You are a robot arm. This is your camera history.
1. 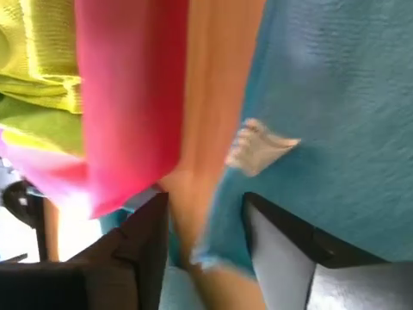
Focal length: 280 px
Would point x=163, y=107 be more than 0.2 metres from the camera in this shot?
No.
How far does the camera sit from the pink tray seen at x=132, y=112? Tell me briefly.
Somewhere near 0.13 metres.
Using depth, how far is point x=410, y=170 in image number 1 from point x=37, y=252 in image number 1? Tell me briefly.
The distance is about 0.43 metres.
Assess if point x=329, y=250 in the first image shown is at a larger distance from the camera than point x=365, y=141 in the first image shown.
No.
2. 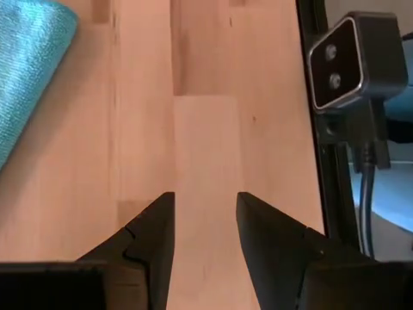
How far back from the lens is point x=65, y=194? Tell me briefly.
About 0.17 metres.
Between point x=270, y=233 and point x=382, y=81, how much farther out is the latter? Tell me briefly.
Point x=382, y=81 sits 0.07 metres further back.
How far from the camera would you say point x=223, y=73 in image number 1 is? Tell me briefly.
Looks like 0.14 metres.
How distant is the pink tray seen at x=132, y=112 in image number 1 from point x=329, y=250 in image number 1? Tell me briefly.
Around 0.10 metres.
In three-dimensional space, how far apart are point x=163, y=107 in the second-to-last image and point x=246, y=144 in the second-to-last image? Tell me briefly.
roughly 0.05 metres
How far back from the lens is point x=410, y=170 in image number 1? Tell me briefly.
Its depth is about 0.10 metres.
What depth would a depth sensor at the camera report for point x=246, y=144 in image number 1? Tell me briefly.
Somewhere near 0.13 metres.
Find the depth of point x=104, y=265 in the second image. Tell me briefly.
Depth: 0.03 metres.
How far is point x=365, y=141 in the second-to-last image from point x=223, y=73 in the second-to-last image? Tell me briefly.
approx 0.07 metres
